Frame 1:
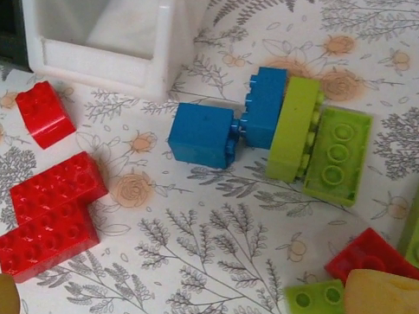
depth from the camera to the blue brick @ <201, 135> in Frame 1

about 222 mm

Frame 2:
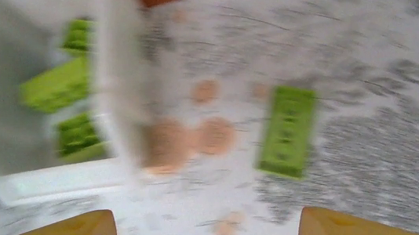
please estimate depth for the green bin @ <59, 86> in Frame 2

about 252 mm

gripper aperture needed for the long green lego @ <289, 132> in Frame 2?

about 32 mm

